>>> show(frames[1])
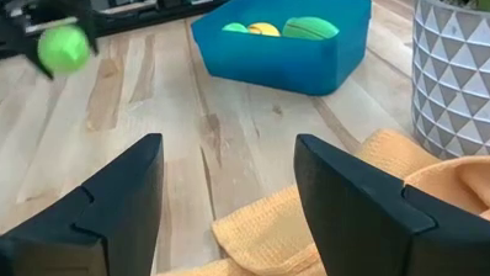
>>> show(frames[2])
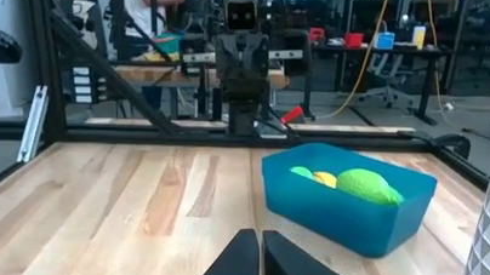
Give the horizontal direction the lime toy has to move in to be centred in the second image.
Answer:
left
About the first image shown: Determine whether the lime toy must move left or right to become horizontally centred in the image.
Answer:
right
